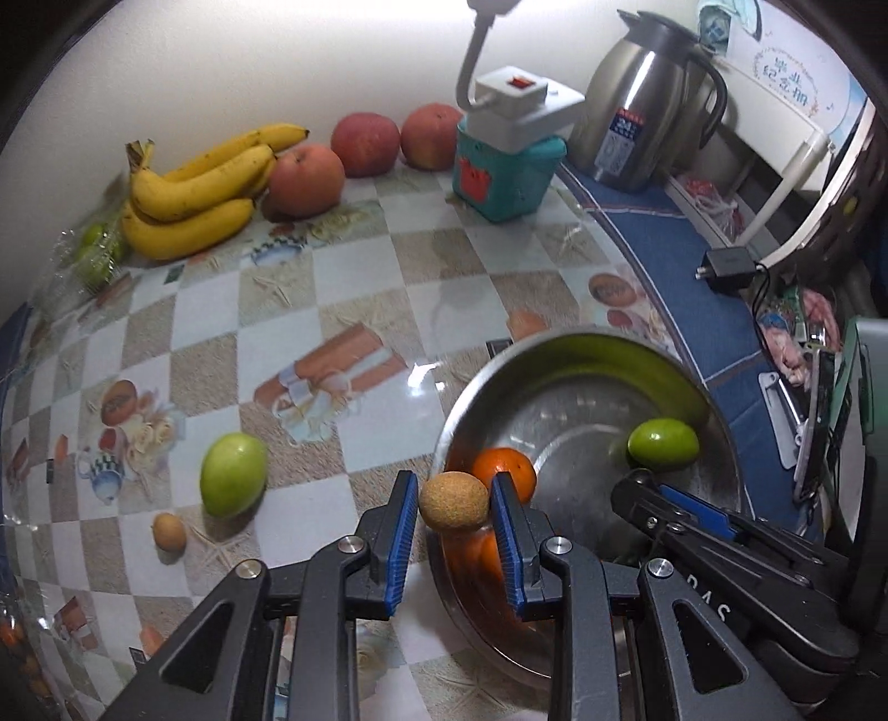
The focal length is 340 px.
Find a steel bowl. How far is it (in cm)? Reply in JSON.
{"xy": [565, 396], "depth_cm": 22.7}
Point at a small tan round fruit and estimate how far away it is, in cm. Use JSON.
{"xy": [454, 502], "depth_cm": 11.7}
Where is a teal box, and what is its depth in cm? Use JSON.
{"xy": [504, 186], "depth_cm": 25.2}
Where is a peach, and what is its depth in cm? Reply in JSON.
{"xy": [365, 141], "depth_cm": 26.3}
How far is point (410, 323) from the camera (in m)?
0.23
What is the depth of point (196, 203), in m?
0.21
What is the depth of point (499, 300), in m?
0.25
